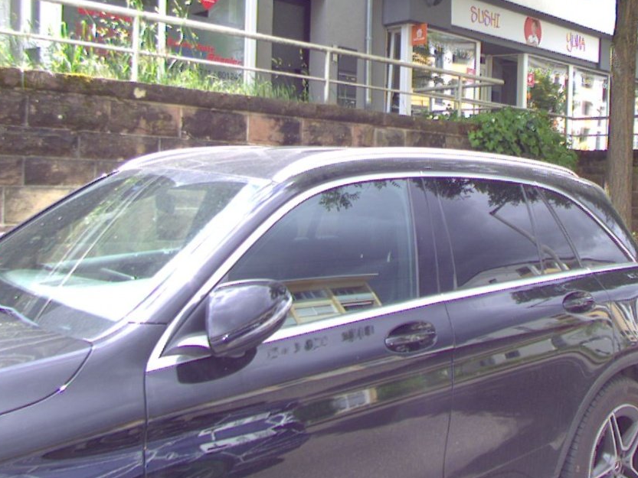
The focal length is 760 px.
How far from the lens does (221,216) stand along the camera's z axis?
2264mm

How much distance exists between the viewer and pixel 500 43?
1346 cm

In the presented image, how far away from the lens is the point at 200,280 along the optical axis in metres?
3.69

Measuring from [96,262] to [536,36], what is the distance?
12.2 meters

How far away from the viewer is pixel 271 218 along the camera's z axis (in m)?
2.20

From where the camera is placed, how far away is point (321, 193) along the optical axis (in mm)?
2272

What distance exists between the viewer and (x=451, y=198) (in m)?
2.75

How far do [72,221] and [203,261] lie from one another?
658mm

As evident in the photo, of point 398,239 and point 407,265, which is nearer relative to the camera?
point 398,239

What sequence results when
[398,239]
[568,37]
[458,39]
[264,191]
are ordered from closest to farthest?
1. [264,191]
2. [398,239]
3. [458,39]
4. [568,37]

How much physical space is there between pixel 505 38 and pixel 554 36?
1533mm

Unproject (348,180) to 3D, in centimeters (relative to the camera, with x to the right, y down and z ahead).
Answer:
(10, -19, 251)

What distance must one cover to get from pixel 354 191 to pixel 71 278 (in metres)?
1.25

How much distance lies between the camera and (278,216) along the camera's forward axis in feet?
7.36

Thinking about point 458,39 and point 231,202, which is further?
point 458,39

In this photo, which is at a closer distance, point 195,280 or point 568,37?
point 195,280

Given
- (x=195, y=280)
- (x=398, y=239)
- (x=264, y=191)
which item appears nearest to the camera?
(x=264, y=191)

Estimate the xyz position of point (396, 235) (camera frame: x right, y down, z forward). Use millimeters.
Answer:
(272, -15, 2679)

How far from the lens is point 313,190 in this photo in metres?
2.37

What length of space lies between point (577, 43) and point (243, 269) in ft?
42.5

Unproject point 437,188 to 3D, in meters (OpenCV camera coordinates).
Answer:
(0.41, -0.17, 2.59)

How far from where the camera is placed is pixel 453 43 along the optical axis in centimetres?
1242

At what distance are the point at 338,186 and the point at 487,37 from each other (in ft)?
37.6
